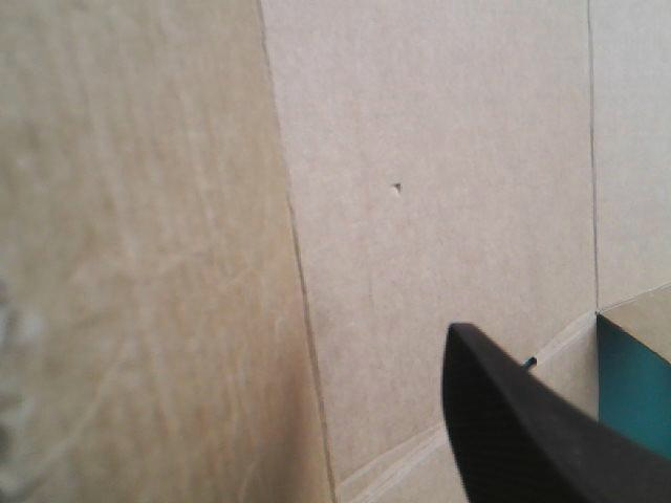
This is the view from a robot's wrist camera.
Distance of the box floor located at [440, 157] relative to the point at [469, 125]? Straight line: 1.7 cm.
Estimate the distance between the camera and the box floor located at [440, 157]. Looks like 16.5 cm.
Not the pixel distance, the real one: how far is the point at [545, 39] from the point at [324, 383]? About 14.5 cm.
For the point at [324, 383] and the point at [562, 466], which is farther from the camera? The point at [324, 383] is further away.
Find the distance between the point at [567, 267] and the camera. Depth: 22.8 cm.
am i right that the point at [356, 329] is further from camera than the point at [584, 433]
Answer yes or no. Yes
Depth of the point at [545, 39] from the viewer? The camera is 19.0 cm from the point at [545, 39].
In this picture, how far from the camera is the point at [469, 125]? 17.1 cm.
